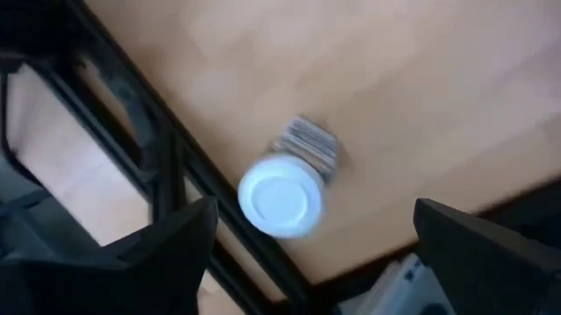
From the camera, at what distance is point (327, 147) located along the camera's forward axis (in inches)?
7.99

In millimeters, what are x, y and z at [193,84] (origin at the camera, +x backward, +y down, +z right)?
(-253, -65, -77)

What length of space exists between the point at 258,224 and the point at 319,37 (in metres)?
0.149

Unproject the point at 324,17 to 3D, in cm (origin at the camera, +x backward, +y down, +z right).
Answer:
(-21.4, -10.5, 3.3)

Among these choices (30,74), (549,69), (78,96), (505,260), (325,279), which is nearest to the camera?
(505,260)

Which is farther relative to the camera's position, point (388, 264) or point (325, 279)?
point (325, 279)

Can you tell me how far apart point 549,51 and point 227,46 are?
23.0 centimetres

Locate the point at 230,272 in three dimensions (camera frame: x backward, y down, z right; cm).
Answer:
(-29.3, 11.8, -5.2)

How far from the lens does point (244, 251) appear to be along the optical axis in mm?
296

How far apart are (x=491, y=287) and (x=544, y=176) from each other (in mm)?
214

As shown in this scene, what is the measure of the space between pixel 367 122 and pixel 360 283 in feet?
0.530

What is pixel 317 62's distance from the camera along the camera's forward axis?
22.5 cm

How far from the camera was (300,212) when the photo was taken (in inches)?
5.82

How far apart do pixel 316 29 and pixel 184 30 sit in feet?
0.361

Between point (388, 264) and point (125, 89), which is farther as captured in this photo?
point (388, 264)

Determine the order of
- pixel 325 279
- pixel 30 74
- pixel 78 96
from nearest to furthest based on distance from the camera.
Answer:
pixel 30 74 < pixel 78 96 < pixel 325 279

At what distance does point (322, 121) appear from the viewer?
240 mm

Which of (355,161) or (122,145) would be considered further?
(122,145)

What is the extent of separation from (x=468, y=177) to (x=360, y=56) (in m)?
0.133

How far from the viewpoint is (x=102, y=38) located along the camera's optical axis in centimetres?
23.9

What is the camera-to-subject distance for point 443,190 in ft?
0.782

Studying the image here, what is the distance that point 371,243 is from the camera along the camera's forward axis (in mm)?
270

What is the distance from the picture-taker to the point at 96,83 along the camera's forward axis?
0.267 metres
